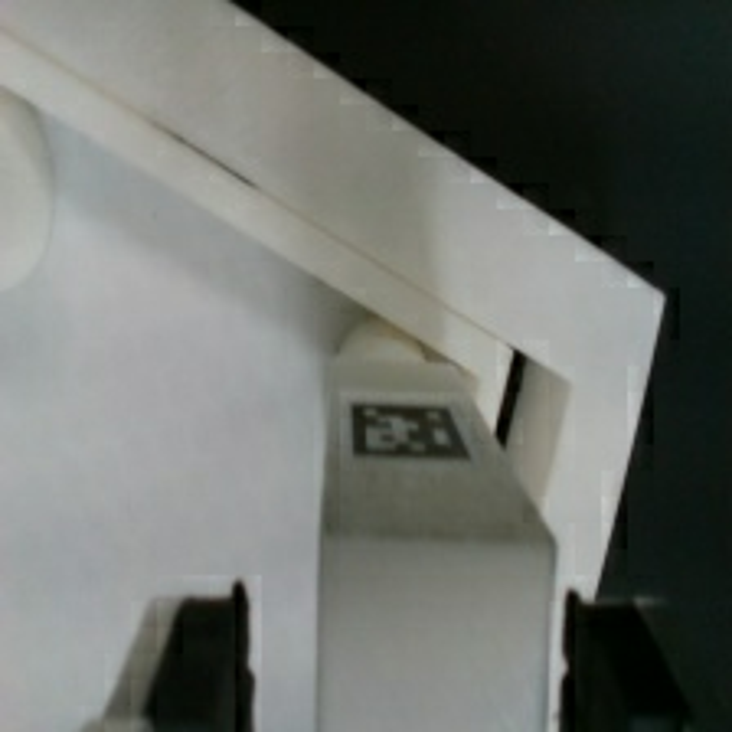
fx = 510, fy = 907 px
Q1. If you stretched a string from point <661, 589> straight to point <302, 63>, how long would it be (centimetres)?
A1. 15.5 cm

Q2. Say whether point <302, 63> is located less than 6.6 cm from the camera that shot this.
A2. nope

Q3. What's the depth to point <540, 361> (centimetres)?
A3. 13.7 cm

